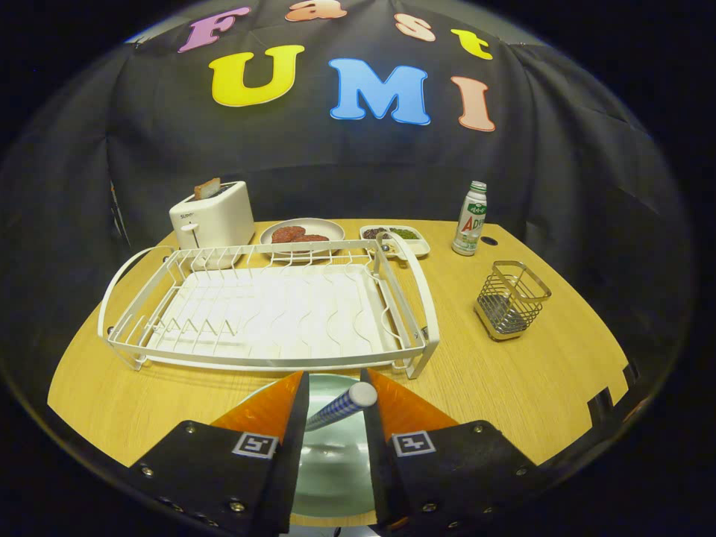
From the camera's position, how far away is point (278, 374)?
10.19 inches

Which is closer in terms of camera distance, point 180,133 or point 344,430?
point 344,430

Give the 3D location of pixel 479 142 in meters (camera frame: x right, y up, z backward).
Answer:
(0.485, 0.566, -0.749)

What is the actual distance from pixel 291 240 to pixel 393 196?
0.460 meters

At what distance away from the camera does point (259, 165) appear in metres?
0.671

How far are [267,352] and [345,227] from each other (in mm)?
493

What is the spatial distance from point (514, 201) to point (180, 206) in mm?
1158

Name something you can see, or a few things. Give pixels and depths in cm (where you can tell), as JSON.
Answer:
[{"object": "empty white dish rack", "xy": [272, 309], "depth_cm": 35.4}, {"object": "wooden table", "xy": [541, 380]}, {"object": "wire basket", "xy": [511, 300]}, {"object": "toaster", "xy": [212, 216], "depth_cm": 38.0}, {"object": "checked-handled spoon", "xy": [341, 406]}, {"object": "pale green plate", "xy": [332, 455], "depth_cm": 16.8}]

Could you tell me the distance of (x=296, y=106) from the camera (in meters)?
0.589

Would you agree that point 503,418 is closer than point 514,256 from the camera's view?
Yes

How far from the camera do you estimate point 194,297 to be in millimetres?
358

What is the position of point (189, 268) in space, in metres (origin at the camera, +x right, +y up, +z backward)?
(-0.342, 0.003, -0.412)

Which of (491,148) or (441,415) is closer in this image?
(441,415)

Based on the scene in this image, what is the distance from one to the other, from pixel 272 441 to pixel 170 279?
1.591 feet

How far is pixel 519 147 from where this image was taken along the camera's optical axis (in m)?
0.738

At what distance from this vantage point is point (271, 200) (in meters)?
0.745

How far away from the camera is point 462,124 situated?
71.1 cm

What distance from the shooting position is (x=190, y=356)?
197mm
